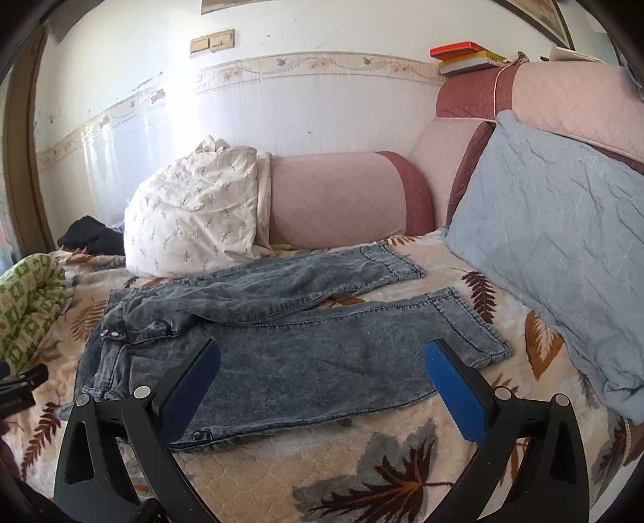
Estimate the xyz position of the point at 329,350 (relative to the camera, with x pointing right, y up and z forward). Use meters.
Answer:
(0.012, -0.103, 0.297)

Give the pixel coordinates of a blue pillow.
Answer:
[555, 241]

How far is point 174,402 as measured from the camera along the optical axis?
2.51 inches

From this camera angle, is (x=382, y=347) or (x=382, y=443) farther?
(x=382, y=347)

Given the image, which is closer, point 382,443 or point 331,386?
point 382,443

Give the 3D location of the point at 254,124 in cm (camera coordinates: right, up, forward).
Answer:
(-21.6, 47.6, 69.7)

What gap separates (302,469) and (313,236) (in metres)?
0.485

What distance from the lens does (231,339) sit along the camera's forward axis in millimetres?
314

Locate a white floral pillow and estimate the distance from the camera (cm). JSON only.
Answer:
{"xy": [193, 217], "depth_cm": 45.4}

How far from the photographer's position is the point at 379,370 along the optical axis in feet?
0.868

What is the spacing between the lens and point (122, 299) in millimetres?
349

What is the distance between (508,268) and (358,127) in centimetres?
64.4

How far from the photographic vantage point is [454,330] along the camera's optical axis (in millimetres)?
306

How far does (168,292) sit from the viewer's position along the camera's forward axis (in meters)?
0.369

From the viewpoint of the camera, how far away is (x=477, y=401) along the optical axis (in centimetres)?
6.0

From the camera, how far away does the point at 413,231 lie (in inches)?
23.72

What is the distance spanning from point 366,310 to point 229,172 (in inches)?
17.32

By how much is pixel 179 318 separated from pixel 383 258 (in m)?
0.394

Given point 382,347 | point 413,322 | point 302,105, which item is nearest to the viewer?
point 382,347

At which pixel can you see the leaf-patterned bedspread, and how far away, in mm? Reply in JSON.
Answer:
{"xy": [362, 474], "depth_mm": 158}
